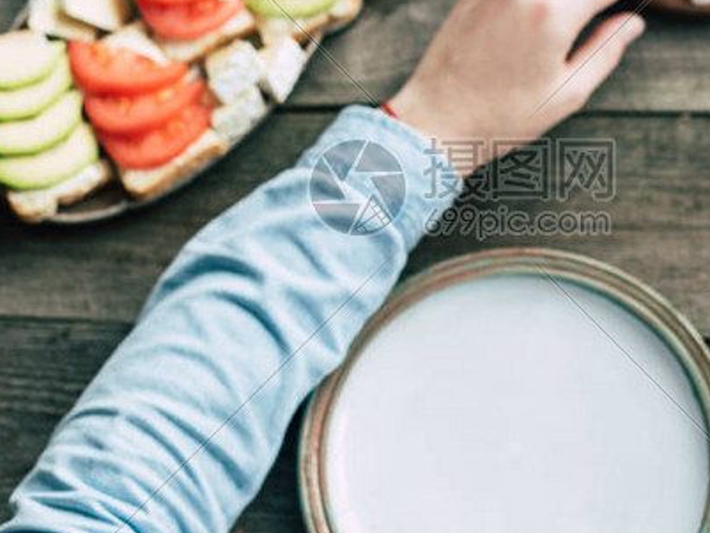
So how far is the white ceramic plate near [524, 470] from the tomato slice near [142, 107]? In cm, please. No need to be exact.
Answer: 27
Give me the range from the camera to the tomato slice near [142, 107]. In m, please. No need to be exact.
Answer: 0.70
